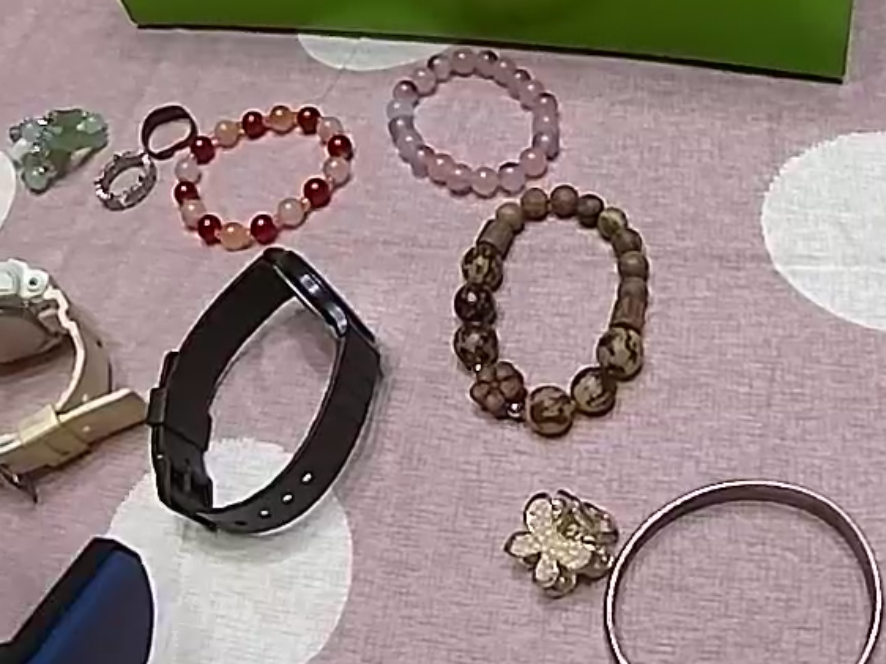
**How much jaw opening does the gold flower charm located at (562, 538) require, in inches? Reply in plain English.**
The gold flower charm located at (562, 538) measures 0.8 inches across.

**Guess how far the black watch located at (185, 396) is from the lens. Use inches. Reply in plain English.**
The estimated depth of the black watch located at (185, 396) from the camera is 9.5 inches.

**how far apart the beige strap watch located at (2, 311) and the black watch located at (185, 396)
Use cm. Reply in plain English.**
Measured point to point, the beige strap watch located at (2, 311) and the black watch located at (185, 396) are 6.4 centimetres apart.

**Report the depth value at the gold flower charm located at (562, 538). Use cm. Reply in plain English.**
The distance between the lens and the gold flower charm located at (562, 538) is 20.7 centimetres.

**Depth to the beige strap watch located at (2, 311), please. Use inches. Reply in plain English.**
From the lens, the beige strap watch located at (2, 311) is about 9.6 inches away.

